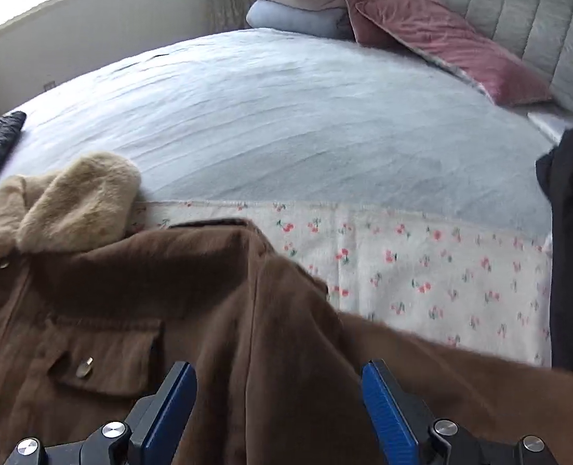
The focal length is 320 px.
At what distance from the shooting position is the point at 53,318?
242 mm

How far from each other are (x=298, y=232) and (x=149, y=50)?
7.145 ft

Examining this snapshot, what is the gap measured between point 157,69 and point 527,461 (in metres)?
1.172

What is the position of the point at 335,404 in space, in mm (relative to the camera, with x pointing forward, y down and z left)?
(156, 93, -28)

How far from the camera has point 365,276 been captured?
29.8 centimetres

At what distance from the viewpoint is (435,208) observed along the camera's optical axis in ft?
1.222

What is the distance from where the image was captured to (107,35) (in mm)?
1569

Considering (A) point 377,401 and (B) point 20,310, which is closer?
(A) point 377,401

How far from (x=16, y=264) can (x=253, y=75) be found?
0.688 metres

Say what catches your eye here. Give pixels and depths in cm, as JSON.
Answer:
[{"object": "pink pillow", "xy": [446, 48], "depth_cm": 79.4}, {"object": "grey bedcover", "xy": [280, 126], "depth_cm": 53.1}, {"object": "cherry-print sheet", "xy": [410, 256], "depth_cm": 31.6}]

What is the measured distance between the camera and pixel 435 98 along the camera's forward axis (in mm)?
652

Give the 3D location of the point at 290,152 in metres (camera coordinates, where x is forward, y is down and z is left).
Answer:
(0.465, -0.119, -0.006)

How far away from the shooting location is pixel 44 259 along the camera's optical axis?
0.266 m

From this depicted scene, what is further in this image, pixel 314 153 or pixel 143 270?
pixel 314 153

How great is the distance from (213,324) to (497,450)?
195 millimetres

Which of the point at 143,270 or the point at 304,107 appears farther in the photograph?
the point at 304,107

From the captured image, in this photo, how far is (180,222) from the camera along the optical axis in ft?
1.173

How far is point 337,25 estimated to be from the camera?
3.415ft
